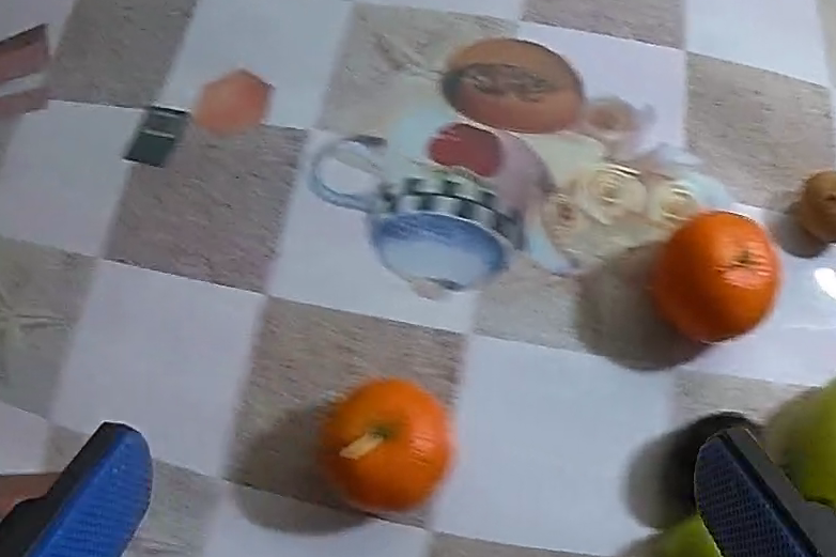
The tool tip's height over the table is 2.5 inches.
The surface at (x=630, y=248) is 0.0 inches above the table.
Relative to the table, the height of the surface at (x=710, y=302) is 1.1 inches.
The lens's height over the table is 7.8 inches.
